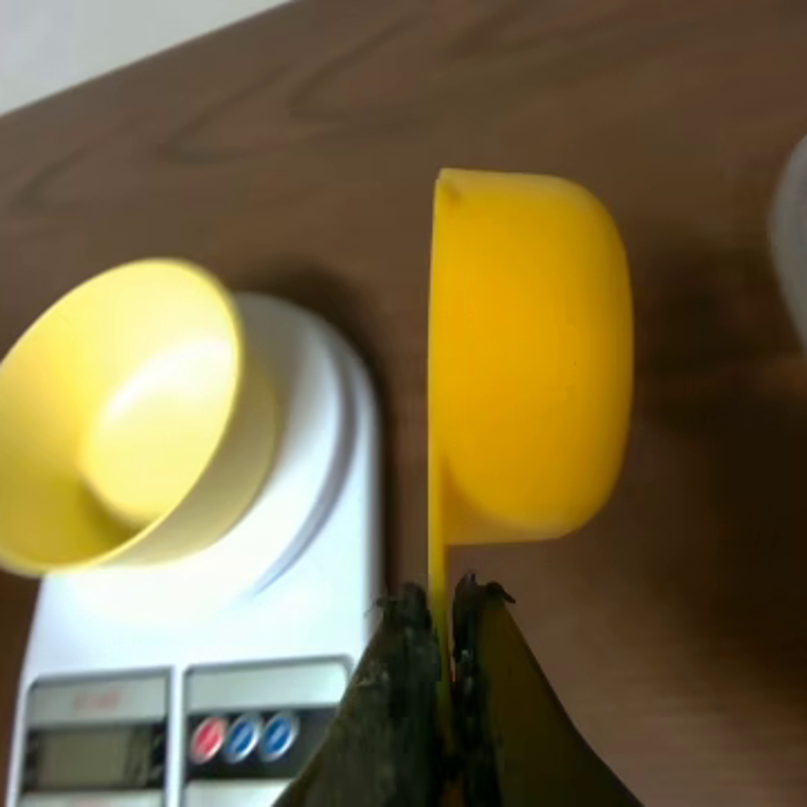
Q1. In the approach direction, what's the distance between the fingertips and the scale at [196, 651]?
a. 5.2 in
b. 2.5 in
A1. a. 5.2 in

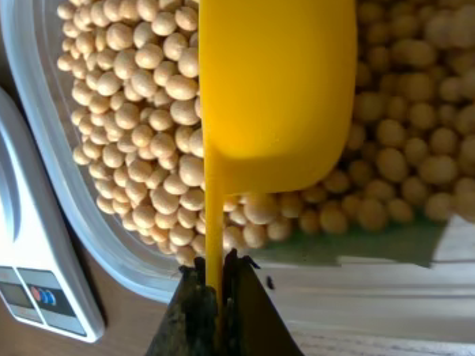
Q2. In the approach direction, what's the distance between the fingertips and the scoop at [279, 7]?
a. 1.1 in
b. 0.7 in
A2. b. 0.7 in

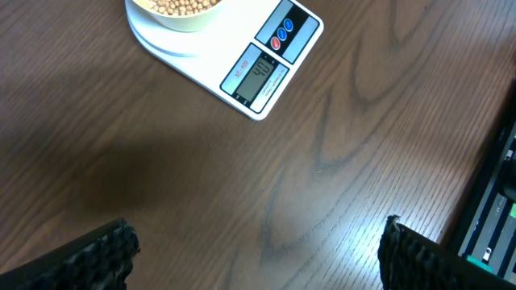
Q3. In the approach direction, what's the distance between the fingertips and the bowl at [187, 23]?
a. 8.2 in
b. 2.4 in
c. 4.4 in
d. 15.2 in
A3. a. 8.2 in

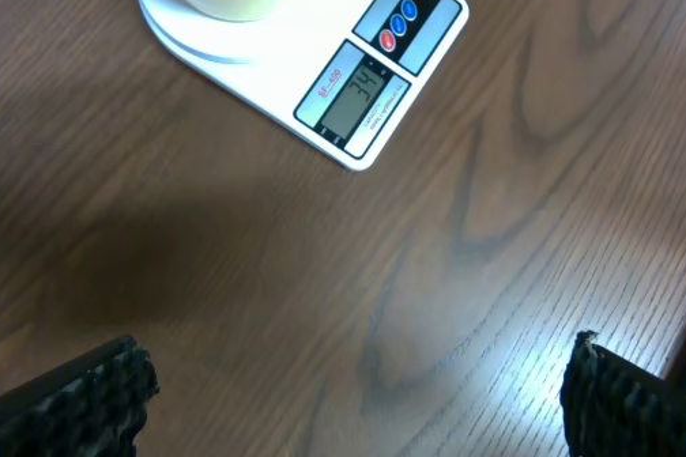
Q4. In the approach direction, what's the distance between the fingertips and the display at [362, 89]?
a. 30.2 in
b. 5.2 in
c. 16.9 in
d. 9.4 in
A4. d. 9.4 in

